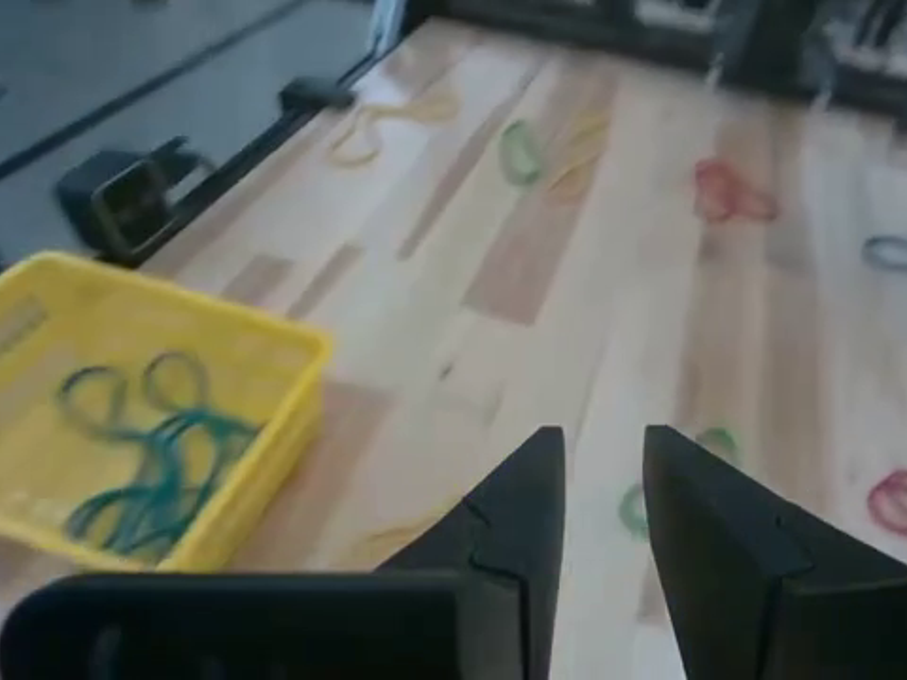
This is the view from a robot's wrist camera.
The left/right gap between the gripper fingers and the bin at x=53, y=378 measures 243 mm left.
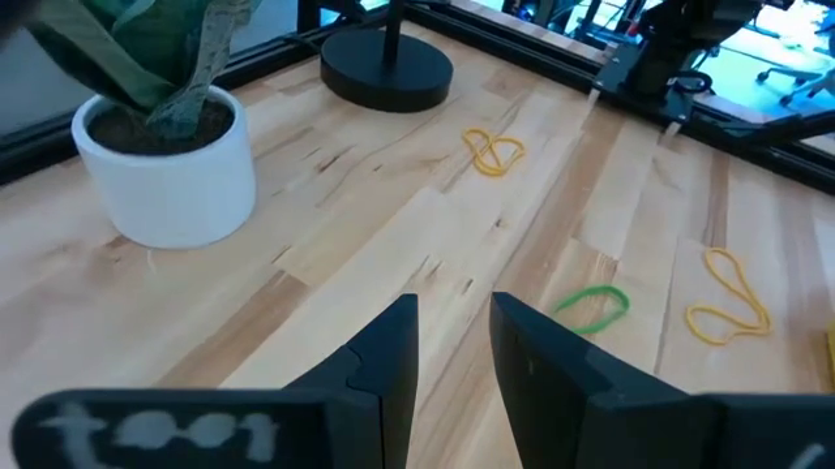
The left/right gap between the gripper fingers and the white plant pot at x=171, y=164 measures 153 mm left.
